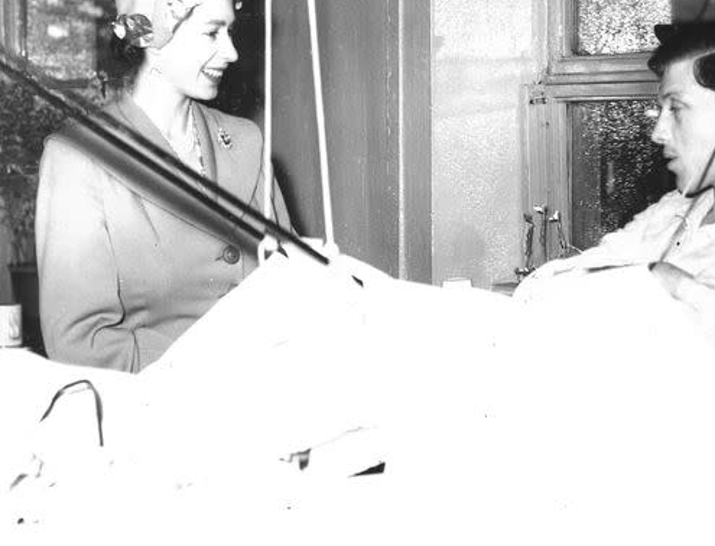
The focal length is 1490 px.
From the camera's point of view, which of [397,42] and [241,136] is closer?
[241,136]

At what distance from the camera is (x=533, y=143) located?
3701 mm

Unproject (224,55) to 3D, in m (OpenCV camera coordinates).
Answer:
(-0.24, -0.40, 2.75)

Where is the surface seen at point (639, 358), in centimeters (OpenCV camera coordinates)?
(36, 11, 191)

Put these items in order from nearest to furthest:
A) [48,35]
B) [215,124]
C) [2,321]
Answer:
[215,124] < [2,321] < [48,35]

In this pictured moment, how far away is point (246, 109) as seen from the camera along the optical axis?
4093 mm

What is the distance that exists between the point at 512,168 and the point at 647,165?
1.10ft

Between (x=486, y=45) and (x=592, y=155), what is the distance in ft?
1.25

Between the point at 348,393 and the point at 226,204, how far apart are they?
873mm

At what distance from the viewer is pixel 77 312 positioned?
257 cm

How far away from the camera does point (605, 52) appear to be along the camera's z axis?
3.64m

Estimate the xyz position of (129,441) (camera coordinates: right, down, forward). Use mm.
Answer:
(-296, 218, 1953)

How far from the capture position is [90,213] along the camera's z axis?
2.63m

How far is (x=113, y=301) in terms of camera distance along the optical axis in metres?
2.59

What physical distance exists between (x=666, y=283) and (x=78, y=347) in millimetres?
1009

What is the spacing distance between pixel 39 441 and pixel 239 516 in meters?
0.30

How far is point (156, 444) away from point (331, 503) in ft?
0.78

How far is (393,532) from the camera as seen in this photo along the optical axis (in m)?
1.82

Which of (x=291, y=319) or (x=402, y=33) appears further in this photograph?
(x=402, y=33)

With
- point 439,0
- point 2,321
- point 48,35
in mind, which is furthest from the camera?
point 48,35

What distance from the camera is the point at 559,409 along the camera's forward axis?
1.88m

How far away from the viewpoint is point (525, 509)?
1818 mm
